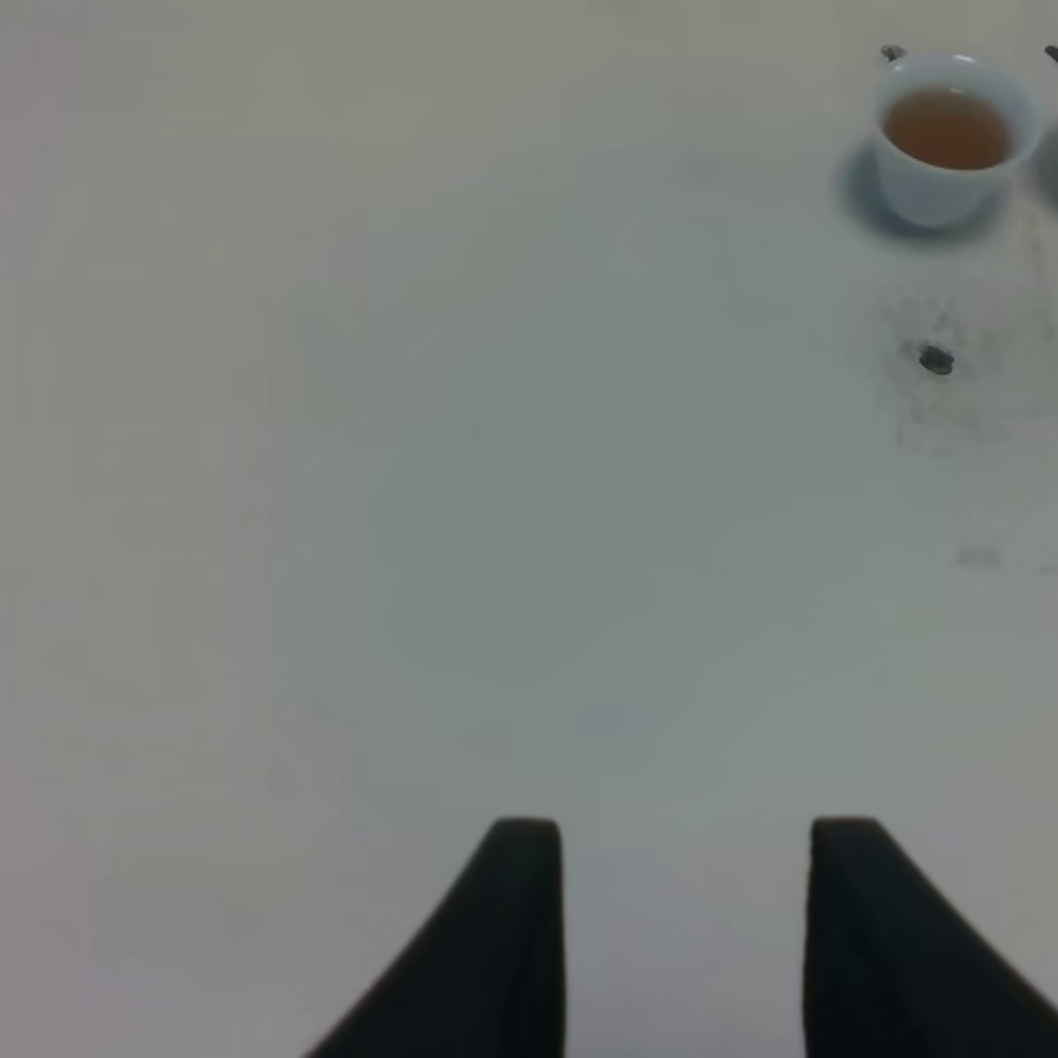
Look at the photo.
**How wide do my fingers need to spread to hold the cup seen at 931,197? Answer in a sentence.**
The cup seen at 931,197 measures 0.053 m across.

**Depth of the cup seen at 931,197 from the viewer? Answer in a sentence.**
The image puts the cup seen at 931,197 at a depth of 0.445 m.

